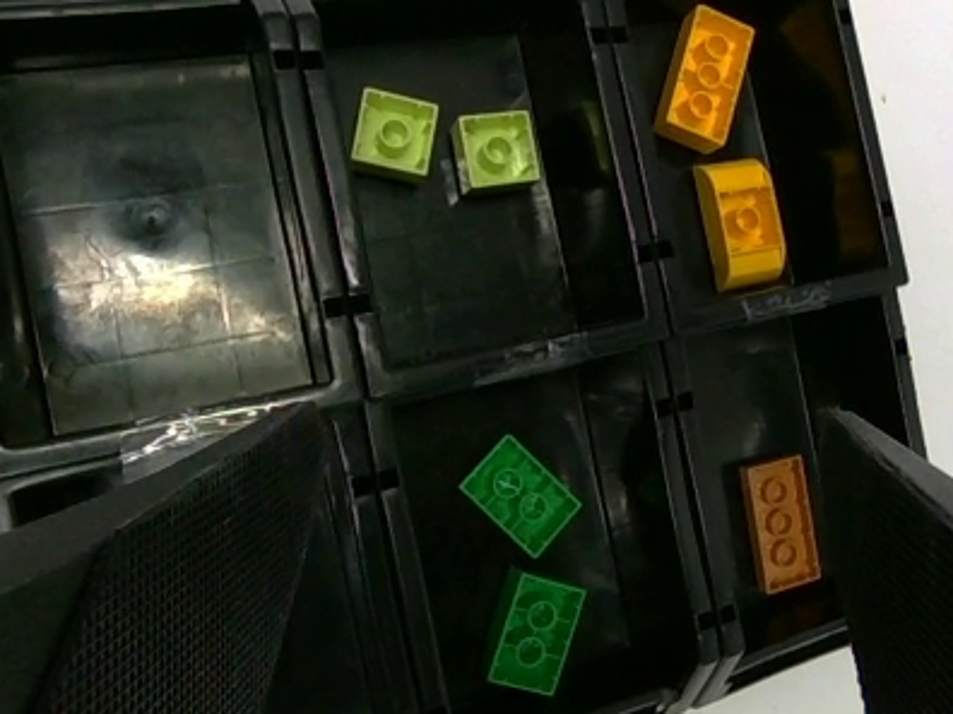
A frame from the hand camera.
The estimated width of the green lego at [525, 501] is 31 mm.
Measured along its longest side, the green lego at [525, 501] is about 46 mm.
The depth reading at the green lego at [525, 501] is 407 mm.
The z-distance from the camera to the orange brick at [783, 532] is 467 mm.
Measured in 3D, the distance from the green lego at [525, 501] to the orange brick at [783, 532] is 139 mm.
